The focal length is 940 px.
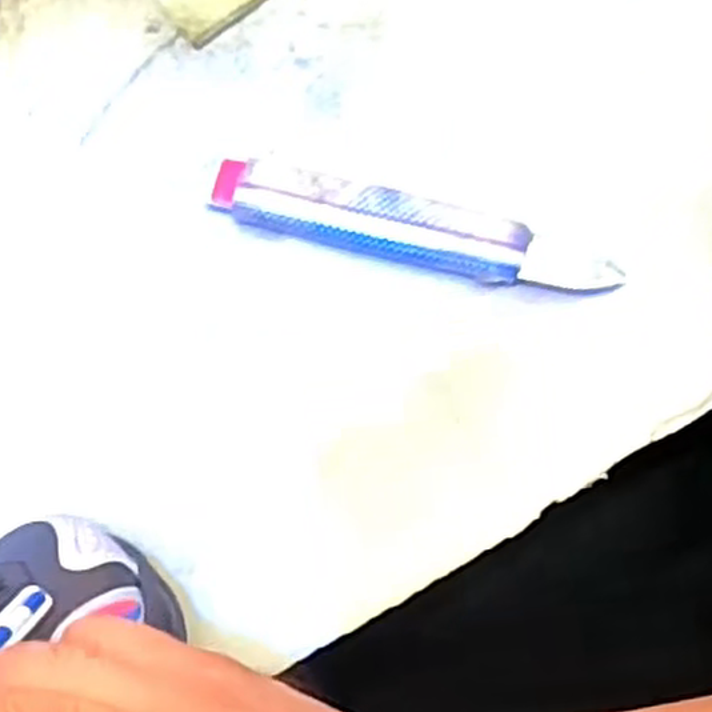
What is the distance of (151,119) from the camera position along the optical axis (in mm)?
386

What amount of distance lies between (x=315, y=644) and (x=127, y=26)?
26.3cm

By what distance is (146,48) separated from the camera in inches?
15.39

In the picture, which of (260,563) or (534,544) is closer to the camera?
(260,563)

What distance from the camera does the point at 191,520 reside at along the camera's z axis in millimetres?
365

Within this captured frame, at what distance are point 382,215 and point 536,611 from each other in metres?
0.231

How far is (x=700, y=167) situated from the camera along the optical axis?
396 mm

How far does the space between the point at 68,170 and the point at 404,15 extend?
15.3 cm

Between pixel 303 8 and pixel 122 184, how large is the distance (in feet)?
0.350

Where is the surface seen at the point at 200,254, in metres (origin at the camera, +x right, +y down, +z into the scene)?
(-0.063, -0.041, 0.380)

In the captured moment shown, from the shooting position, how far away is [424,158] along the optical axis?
0.384 meters

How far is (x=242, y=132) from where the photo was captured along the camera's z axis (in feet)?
1.271

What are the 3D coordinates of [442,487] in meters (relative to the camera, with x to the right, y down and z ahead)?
(0.034, 0.052, 0.370)

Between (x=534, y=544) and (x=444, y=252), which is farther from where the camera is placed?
(x=534, y=544)

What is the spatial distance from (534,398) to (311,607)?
120 millimetres

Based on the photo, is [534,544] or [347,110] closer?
[347,110]

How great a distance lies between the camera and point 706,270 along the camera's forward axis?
0.388 metres

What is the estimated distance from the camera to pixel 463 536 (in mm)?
368

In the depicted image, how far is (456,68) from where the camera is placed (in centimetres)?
39.4

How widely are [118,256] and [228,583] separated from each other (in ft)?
0.451

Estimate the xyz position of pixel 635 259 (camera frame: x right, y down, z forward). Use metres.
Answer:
(0.113, -0.039, 0.389)
